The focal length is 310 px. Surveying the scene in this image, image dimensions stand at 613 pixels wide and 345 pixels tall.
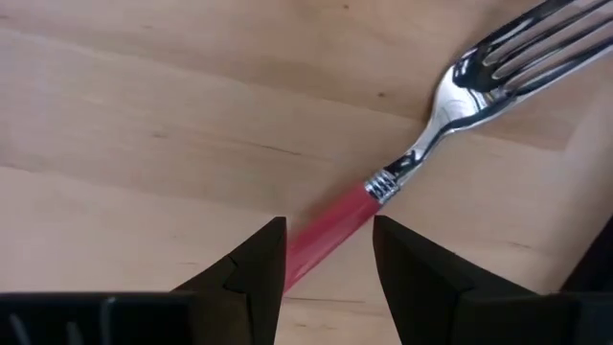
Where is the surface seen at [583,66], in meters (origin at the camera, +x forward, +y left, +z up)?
(0.098, -0.089, 0.034)

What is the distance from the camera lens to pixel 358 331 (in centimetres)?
14.3

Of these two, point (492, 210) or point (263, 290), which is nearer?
point (263, 290)

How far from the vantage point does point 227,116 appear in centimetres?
10.0

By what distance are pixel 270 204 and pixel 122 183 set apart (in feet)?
0.172

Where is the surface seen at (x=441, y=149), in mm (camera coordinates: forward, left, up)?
(108, -48, 9)

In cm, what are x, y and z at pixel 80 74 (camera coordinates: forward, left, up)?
(9.3, 6.7, 3.0)

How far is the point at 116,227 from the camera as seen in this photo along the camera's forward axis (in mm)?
115

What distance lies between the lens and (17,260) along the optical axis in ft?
0.392

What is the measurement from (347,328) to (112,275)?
10.3 cm

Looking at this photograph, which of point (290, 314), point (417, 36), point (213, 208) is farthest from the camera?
point (290, 314)

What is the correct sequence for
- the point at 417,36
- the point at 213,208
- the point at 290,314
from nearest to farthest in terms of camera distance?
the point at 417,36 → the point at 213,208 → the point at 290,314

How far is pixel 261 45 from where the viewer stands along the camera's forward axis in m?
0.092

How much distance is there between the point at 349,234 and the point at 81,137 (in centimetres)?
9.8

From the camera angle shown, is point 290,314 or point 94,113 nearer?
point 94,113

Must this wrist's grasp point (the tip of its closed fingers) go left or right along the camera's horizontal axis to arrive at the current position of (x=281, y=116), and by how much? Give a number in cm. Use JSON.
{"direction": "left", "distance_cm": 1.8}

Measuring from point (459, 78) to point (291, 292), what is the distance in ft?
0.339

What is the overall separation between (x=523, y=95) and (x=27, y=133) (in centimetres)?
16.2

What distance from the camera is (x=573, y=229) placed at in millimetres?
125

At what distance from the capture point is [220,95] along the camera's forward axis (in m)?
0.098

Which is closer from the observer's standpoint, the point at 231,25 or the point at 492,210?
the point at 231,25

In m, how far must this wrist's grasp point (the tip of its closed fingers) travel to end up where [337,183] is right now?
0.015

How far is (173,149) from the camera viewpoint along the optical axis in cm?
10.4

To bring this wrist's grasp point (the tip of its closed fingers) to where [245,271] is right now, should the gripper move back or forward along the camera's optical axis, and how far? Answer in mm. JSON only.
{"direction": "back", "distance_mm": 44}

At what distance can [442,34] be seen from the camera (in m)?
0.093

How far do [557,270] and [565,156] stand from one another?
5.6cm

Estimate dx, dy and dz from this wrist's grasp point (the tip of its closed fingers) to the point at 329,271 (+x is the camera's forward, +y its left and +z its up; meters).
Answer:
(0.019, 0.000, -0.022)
